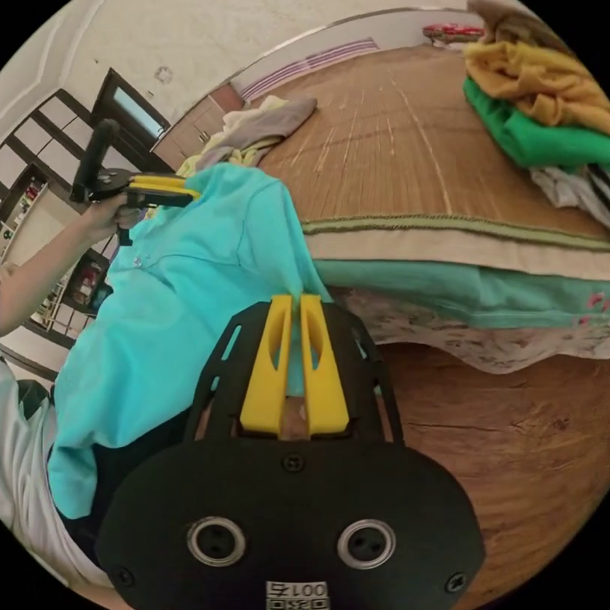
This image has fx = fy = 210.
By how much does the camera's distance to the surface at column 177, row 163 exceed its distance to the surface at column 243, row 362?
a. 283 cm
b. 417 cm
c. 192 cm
c
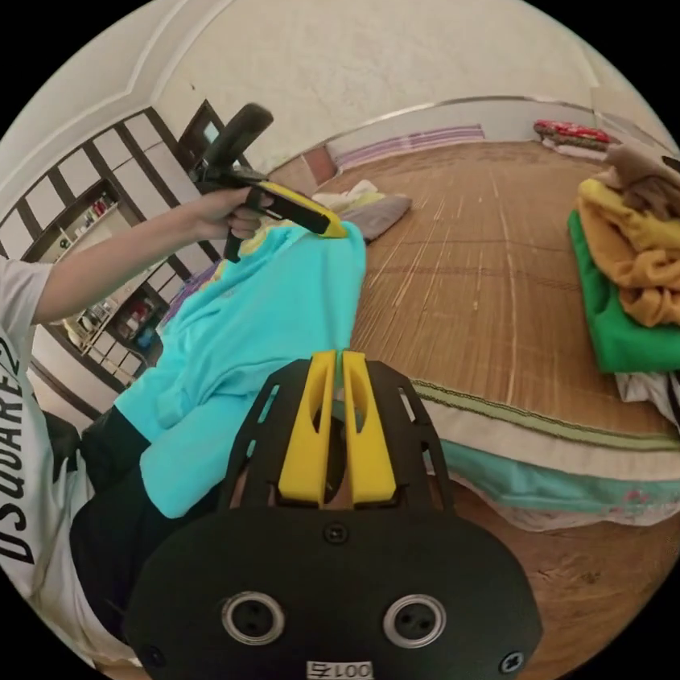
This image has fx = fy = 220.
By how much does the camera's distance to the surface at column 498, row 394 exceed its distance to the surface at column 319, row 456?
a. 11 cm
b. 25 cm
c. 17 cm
a
